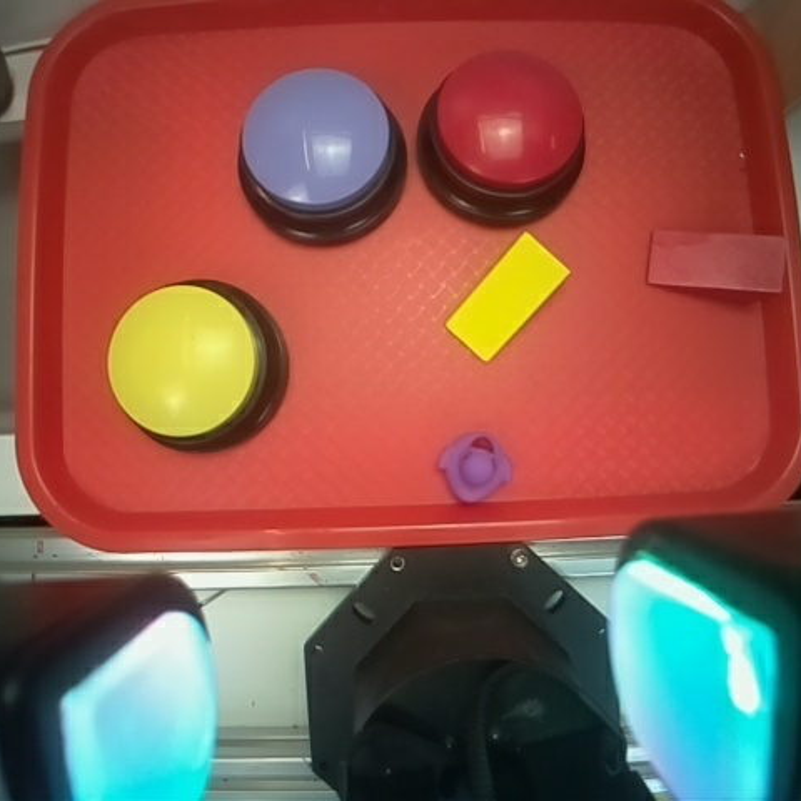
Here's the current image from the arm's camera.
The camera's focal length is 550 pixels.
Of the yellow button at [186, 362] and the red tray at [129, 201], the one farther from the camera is the red tray.
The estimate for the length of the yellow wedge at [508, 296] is 6 centimetres.
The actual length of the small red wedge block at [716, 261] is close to 7 centimetres.
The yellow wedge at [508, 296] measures 3 centimetres across.
